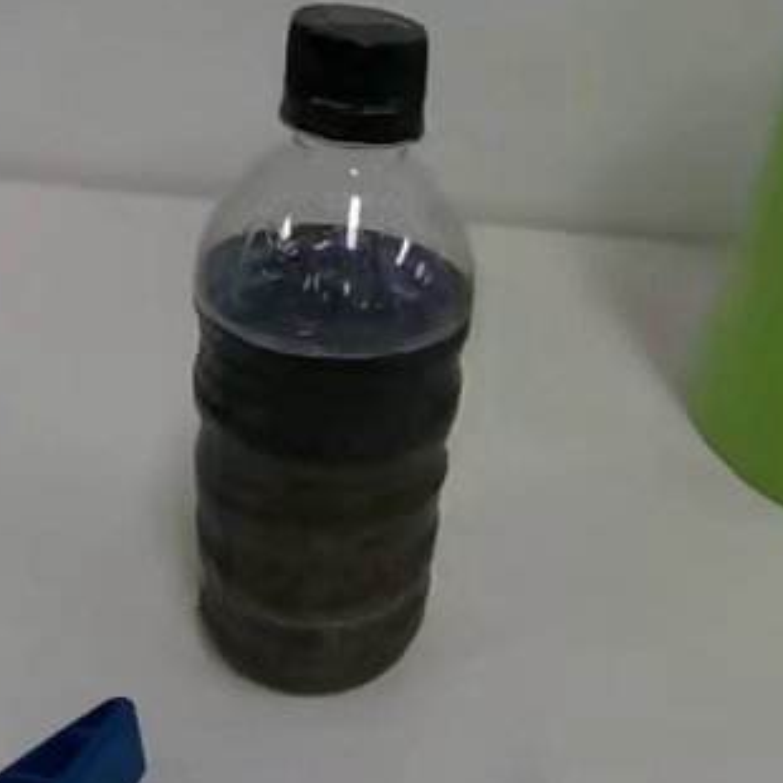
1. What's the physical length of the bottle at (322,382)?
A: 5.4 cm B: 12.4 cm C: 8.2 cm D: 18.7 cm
D
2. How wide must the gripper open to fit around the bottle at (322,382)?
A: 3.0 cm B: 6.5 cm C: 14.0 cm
B
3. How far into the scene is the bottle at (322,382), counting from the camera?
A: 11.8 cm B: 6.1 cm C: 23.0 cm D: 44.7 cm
C
